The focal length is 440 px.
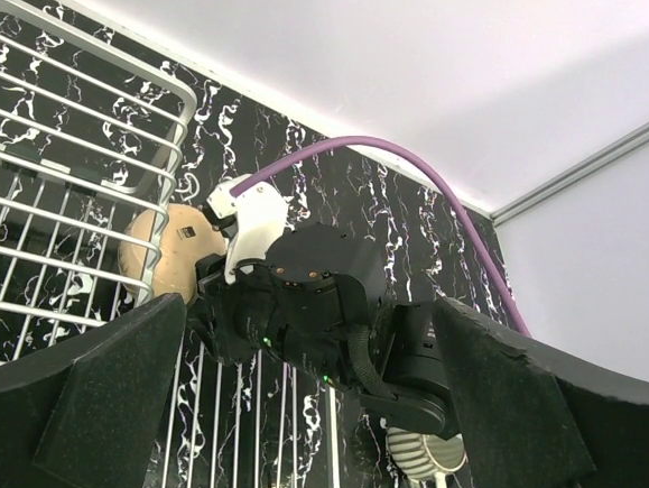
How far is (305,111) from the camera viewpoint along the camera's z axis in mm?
838

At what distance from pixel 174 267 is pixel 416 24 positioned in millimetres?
566

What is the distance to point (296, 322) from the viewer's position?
282 mm

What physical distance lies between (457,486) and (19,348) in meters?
0.609

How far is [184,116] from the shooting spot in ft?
1.204

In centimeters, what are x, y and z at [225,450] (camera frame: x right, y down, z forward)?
(-10.9, 22.9, 47.4)

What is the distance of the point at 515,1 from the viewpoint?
0.682 m

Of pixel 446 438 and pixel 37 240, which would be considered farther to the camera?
pixel 37 240

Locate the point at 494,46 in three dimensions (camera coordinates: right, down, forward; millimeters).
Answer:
(287, -333, 746)

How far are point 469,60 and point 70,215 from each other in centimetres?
67.2

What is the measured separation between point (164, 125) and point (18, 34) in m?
0.207

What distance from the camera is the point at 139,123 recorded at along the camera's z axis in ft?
1.995

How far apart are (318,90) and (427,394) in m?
0.660

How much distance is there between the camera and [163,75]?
338 mm

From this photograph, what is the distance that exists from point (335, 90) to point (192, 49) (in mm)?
258

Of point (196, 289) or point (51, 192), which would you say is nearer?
point (196, 289)

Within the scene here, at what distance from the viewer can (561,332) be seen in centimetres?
93.8

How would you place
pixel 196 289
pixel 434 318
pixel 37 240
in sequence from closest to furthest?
1. pixel 434 318
2. pixel 196 289
3. pixel 37 240

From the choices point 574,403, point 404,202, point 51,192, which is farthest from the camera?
point 404,202

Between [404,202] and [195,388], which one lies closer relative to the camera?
[195,388]

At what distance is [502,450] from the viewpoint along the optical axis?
0.323ft

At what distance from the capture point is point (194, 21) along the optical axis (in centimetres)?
68.9

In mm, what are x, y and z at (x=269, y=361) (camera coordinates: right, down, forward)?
(-71, 151, 557)
